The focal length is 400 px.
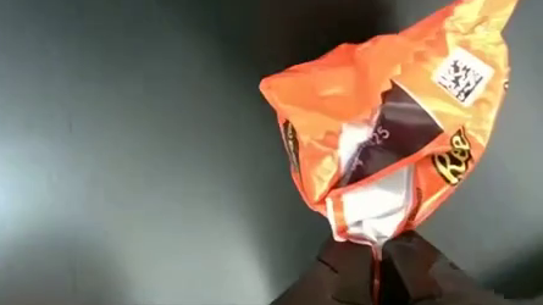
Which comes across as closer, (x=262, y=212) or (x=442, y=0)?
(x=442, y=0)

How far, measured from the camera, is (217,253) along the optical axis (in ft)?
0.469

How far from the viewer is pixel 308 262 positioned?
5.94 inches

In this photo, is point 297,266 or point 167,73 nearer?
point 167,73

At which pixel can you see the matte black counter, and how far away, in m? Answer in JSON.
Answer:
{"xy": [88, 121], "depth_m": 0.106}

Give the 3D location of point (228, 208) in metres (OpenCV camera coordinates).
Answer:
(-0.013, 0.018, 0.129)

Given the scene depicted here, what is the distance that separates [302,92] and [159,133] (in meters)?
0.044

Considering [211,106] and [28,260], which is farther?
[28,260]

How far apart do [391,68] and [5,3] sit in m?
0.080

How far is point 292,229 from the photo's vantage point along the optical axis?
0.138 metres

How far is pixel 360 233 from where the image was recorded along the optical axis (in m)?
0.083

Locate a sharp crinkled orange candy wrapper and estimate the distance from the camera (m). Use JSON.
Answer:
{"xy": [398, 121], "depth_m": 0.080}

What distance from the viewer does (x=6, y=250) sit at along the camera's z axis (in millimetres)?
132

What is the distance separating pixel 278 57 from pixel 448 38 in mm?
40

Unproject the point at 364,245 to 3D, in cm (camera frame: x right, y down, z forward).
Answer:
(1.9, 1.9, 8.0)

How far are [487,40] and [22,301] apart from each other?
0.169m

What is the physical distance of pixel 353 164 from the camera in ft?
0.269

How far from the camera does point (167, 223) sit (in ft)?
0.431

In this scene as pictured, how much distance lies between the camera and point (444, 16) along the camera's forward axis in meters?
0.080
